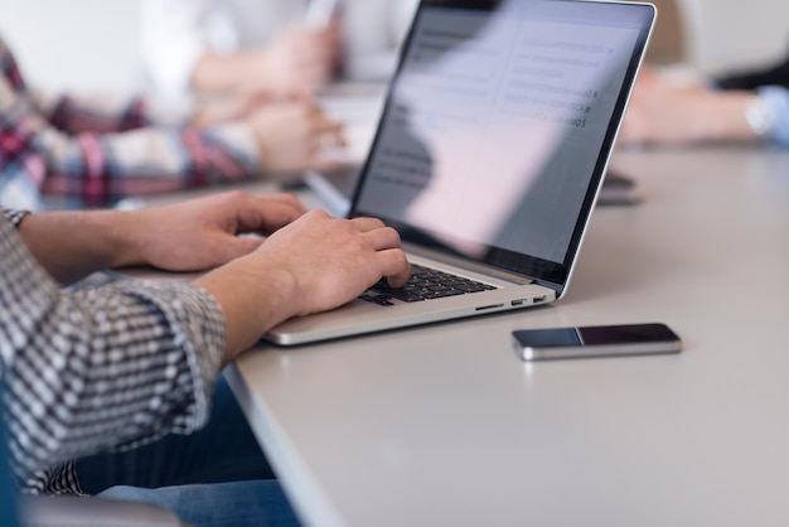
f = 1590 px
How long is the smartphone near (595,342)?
11.6 cm, roughly.

